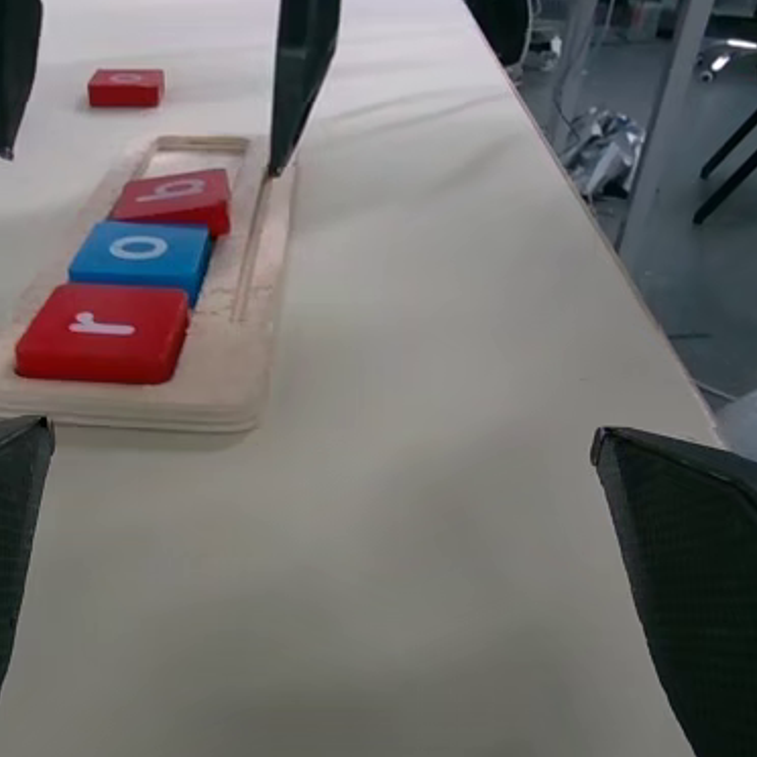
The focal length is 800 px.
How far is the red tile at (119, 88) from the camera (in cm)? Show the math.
Real span ~ 3.0 cm
Edges: (88, 88), (163, 88)
Span in pixels = 163 - 88 = 75 px
Distance = focal length * real span / span in pixels = 800 * 3.0 / 75 = 32.0 cm
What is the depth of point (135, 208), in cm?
20.5
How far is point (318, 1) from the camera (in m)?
0.190
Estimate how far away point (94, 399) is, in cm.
14.8
